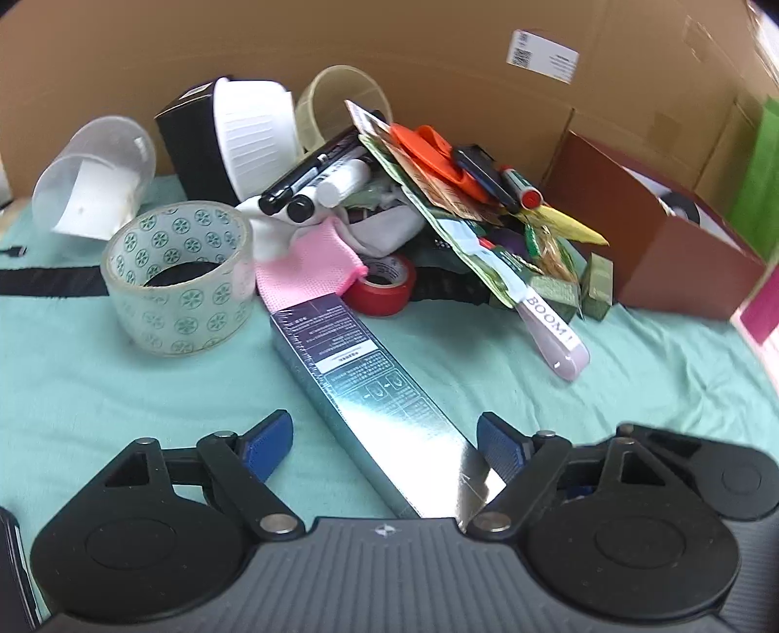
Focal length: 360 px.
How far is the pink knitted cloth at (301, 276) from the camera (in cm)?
20.7
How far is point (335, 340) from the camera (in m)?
0.168
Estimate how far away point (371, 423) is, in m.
0.143
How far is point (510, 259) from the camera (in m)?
0.223
